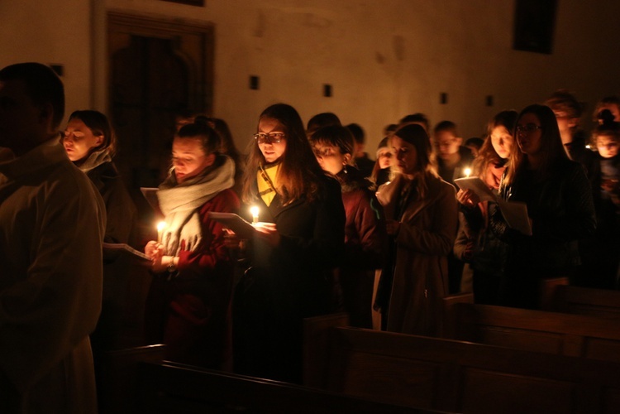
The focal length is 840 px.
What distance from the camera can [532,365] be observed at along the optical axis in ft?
8.99

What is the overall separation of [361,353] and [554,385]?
71 centimetres

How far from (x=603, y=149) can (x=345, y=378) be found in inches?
136

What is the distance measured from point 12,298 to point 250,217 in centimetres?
171

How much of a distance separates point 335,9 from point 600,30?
533cm

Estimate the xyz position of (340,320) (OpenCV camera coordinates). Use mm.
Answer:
(114, 427, 3164)

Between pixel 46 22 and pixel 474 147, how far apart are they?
4361 mm

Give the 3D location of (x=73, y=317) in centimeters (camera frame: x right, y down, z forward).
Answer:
(-67, 31, 237)

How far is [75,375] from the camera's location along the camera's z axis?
2.48 m

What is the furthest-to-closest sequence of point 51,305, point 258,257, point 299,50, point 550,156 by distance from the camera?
point 299,50 → point 550,156 → point 258,257 → point 51,305

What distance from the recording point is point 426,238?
195 inches

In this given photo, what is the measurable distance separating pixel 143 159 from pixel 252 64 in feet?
5.62

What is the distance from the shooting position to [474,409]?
2869mm

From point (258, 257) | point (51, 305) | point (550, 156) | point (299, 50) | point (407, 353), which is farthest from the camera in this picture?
point (299, 50)

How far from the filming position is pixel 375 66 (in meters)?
10.9

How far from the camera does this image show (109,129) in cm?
488

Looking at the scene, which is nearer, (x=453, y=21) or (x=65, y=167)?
(x=65, y=167)

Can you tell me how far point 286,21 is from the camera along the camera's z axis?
9.90 meters

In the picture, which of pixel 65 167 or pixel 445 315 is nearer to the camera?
pixel 65 167

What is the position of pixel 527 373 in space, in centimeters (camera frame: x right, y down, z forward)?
(72, 55, 275)

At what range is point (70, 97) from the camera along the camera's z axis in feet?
27.0

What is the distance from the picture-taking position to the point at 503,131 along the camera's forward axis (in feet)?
18.2
